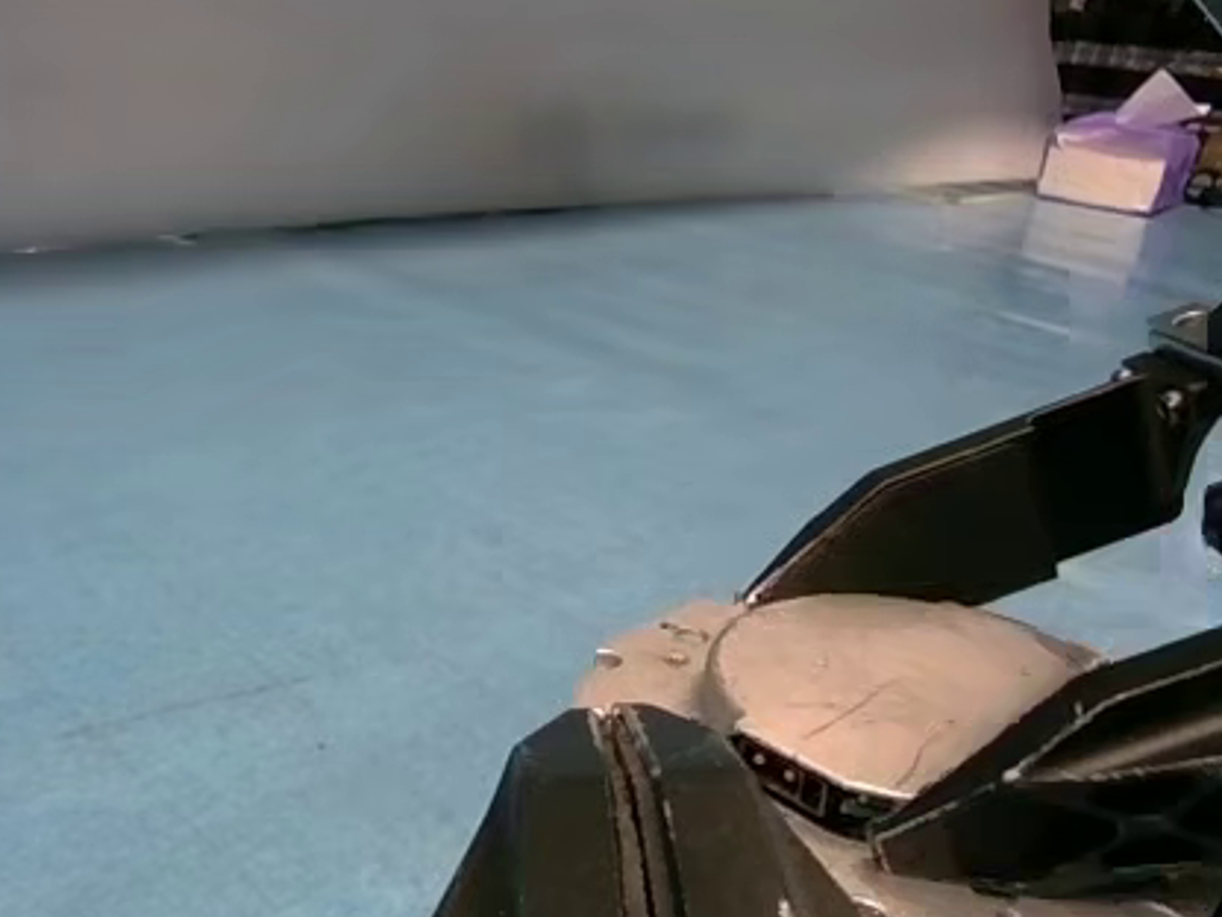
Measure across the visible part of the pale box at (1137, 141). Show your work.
Real size ~ 10.7 cm
Opposite edges: (1061, 125), (1196, 154)
Size in pixels = sqrt((1196 - 1061)**2 + (154 - 125)**2) = 138 px
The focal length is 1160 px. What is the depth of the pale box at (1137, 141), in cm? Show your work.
Depth = focal length * real size / size in pixels = 1160 * 10.7 / 138 = 89.9 cm
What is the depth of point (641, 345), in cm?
47.7
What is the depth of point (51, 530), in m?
0.294
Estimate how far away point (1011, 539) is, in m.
0.172
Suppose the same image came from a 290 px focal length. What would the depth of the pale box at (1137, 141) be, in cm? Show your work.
Depth = focal length * real size / size in pixels = 290 * 10.7 / 138 = 22.5 cm
